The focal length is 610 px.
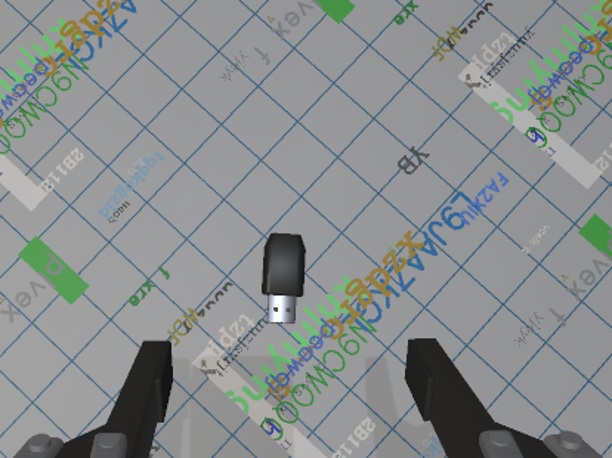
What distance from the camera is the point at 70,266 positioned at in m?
0.264

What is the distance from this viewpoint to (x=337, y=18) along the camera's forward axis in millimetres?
295

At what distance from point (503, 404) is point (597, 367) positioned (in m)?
0.045

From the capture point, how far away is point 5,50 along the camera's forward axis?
27.8cm

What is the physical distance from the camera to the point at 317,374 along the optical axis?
26.6cm

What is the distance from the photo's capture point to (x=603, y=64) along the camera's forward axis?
0.991 ft

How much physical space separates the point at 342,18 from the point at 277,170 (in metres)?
0.078

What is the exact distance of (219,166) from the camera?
0.911 ft

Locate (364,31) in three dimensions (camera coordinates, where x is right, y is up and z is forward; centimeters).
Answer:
(2.6, 9.0, 29.5)

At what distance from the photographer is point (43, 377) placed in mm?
254

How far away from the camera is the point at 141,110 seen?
279 millimetres

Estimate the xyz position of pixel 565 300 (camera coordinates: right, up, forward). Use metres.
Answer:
(0.113, -0.032, 0.281)
